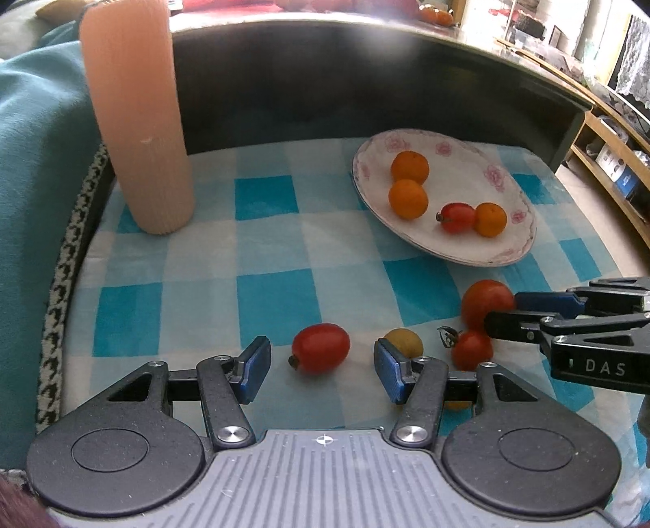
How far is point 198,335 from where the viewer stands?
0.602 feet

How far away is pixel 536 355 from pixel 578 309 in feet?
0.208

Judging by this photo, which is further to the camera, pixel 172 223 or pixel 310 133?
pixel 310 133

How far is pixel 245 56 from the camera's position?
0.683 feet

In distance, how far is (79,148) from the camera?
0.582 feet

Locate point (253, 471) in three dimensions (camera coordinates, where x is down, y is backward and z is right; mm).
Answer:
(40, -51, -14)

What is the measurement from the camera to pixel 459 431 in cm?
5.9

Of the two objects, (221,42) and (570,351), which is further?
(221,42)

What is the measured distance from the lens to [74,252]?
0.591 ft

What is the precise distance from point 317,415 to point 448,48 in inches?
13.17

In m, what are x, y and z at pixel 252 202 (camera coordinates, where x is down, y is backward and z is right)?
(-0.063, -0.256, -0.063)

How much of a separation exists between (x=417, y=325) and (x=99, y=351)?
224 millimetres

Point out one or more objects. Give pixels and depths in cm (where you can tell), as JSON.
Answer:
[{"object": "big red tomato", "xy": [485, 303], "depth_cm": 18.3}, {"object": "yellow-green fruit", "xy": [404, 341]}, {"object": "red oval tomato", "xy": [320, 353], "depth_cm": 16.4}, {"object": "teal sofa cover", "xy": [36, 171]}, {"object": "tall ribbed pink cup", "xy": [135, 118], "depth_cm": 13.9}, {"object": "white floral plate", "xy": [504, 243], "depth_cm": 23.7}]

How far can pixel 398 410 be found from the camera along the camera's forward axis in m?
0.169

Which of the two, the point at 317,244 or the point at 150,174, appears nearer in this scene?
the point at 150,174

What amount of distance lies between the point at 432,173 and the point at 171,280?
0.863 ft

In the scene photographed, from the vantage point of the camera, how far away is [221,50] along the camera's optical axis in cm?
19.7

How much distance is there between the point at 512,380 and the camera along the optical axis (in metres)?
0.080
